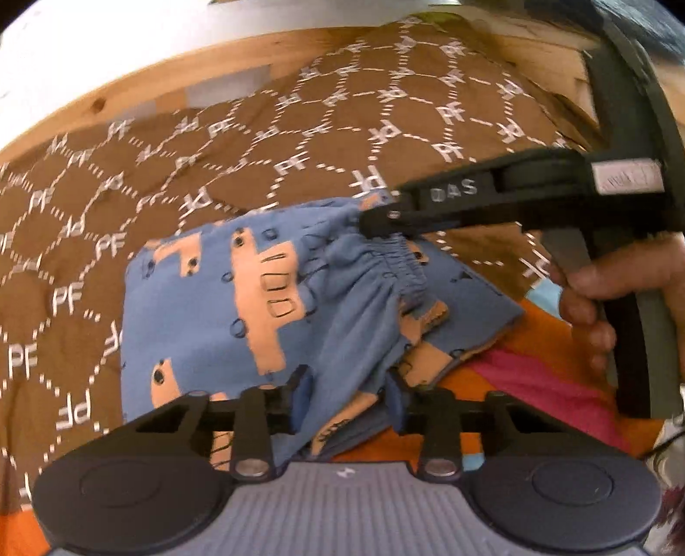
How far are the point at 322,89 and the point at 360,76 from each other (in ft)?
0.178

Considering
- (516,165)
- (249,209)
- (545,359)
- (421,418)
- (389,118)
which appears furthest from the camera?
(389,118)

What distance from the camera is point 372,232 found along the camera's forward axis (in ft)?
0.541

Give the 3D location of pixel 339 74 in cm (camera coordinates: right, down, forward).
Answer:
(-0.5, -28.9, 39.0)

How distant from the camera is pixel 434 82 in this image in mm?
349

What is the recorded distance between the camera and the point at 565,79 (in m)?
0.366

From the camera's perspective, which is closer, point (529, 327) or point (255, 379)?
point (255, 379)

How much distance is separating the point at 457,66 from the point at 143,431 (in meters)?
0.485

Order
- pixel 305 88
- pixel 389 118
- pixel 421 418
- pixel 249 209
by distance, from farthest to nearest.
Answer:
pixel 305 88 → pixel 389 118 → pixel 249 209 → pixel 421 418

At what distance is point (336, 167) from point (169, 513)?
0.948 feet

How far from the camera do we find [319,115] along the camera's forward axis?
35.6 centimetres

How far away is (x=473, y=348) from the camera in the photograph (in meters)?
0.168

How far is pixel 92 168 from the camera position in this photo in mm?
288

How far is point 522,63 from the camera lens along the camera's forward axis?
41.6 centimetres

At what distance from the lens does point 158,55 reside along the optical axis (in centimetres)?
35.8

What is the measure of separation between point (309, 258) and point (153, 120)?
37.4 cm

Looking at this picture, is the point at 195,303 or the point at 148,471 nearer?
the point at 148,471

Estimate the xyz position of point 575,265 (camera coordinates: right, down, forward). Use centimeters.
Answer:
(11.0, -0.7, 12.3)

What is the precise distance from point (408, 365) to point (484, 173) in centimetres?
10.6

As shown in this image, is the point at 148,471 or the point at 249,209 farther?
the point at 249,209

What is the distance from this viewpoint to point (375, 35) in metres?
0.406

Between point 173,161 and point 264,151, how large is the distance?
0.381ft

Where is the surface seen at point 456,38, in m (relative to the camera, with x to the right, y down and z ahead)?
(0.168, -0.363, 0.361)
